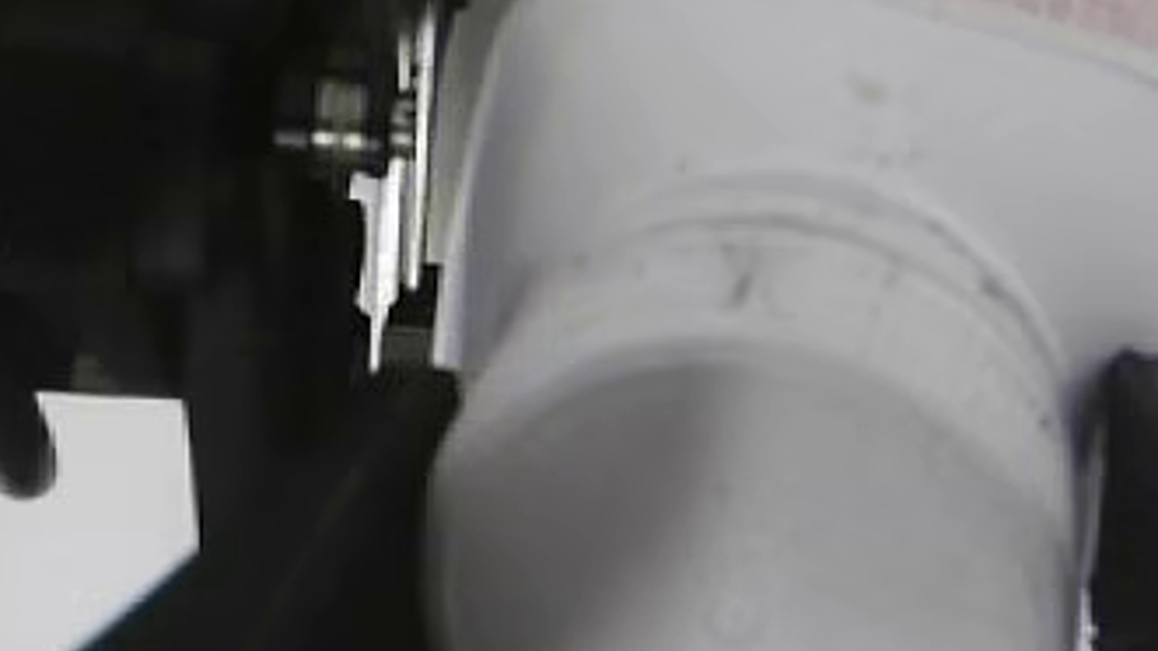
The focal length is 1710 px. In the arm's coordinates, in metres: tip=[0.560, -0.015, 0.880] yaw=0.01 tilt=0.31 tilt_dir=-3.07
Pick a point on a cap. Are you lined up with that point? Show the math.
Cap: pixel (746, 582)
Spot straight below the gripper: (789, 493)
Gap right in the image ≈ 0.004 m
Gap up in the image ≈ 0.012 m, after correcting for the viewing angle (in raw pixels, the point is below the landing spot)
Image right, in the arm's axes = (cos(yaw), sin(yaw)) = (cos(0.01), sin(0.01)) = (1.000, 0.010)
Image up, in the arm's axes = (-sin(yaw), cos(yaw)) = (-0.010, 1.000)
Move = gap right × image right + gap up × image up = 0.004 × (1.000, 0.010) + 0.012 × (-0.010, 1.000) = (0.004, 0.012) m
Target = tip + move = (0.560, -0.015) + (0.004, 0.012) = (0.564, -0.003) m
Distance to move = √(0.004² + 0.012²) = 0.013 m
Lined up (within 0.02 m)? 0.013 < 0.02, so yes
